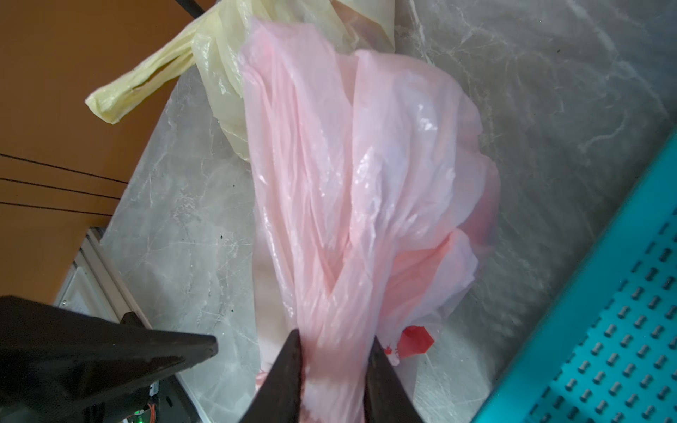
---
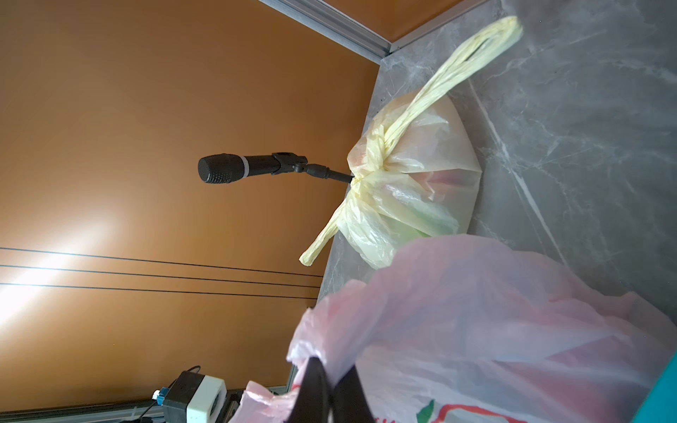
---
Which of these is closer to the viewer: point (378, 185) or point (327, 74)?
Going with point (378, 185).
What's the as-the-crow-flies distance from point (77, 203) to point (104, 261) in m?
Around 0.130 m.
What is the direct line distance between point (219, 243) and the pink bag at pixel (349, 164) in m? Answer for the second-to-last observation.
0.309 m or so.
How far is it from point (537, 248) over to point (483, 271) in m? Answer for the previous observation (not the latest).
The distance is about 0.044 m.
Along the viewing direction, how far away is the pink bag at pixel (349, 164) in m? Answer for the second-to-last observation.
The depth is 0.082 m.
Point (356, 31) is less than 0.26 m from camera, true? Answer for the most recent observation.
No.
